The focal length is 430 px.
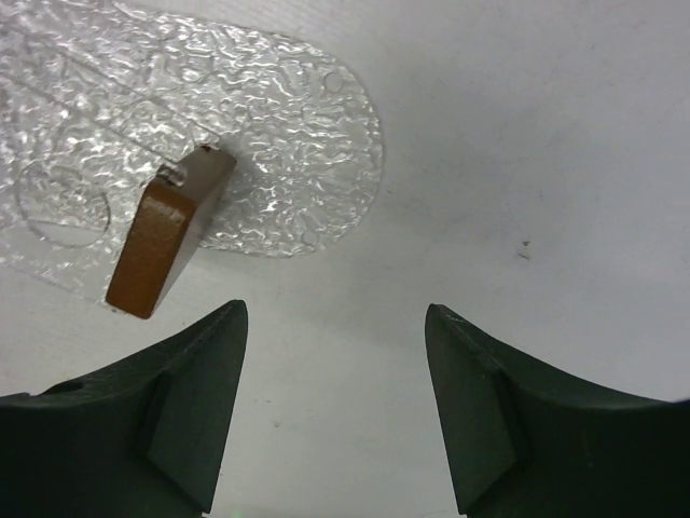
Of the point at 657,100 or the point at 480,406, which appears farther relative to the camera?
the point at 657,100

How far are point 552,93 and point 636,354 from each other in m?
0.190

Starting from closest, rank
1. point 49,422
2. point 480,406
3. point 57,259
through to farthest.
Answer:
point 49,422, point 480,406, point 57,259

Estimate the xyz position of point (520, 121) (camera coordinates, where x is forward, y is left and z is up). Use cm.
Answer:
(21.8, -9.2, 7.0)

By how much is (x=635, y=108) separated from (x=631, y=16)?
4.3cm

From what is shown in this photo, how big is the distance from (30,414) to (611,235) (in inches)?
11.01

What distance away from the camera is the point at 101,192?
0.754ft

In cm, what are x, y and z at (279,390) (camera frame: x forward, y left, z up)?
(29.6, 4.4, -9.2)

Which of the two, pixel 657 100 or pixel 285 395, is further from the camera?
pixel 285 395

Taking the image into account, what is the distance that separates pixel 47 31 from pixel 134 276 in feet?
0.427

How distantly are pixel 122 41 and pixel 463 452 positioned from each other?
0.222 metres

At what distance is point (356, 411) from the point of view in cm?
30.6

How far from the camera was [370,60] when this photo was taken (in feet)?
0.673

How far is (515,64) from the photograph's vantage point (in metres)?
0.206

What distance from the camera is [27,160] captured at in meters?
0.222

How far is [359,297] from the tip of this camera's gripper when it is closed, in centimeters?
11.5

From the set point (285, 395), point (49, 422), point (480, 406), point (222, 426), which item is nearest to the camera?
point (49, 422)

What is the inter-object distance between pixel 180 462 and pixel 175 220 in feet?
0.297

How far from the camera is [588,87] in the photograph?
0.694 feet

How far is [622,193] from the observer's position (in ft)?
0.774

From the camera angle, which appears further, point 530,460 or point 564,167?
point 564,167

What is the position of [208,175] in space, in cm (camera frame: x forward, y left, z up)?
(18.0, 5.7, 3.5)

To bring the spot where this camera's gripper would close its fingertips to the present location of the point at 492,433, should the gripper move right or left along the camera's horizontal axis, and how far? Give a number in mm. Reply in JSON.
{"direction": "right", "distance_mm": 33}

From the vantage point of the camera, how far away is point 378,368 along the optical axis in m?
0.289

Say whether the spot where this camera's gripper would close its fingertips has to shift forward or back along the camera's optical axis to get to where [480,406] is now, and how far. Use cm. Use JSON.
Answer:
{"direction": "back", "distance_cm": 5.8}

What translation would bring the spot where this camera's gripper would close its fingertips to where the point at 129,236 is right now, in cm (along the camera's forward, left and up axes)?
(0.8, 7.7, 2.6)

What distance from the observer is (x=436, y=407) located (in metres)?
0.305
